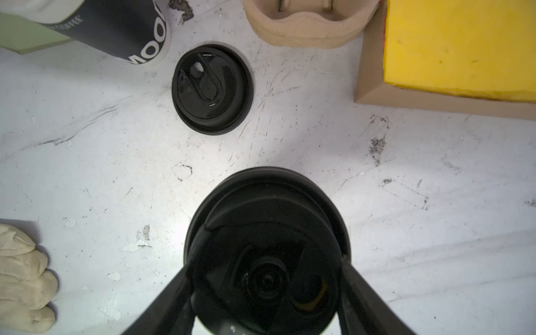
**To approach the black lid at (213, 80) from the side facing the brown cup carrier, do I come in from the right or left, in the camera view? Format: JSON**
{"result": "right"}

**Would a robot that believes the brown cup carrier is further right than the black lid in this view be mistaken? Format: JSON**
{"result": "no"}

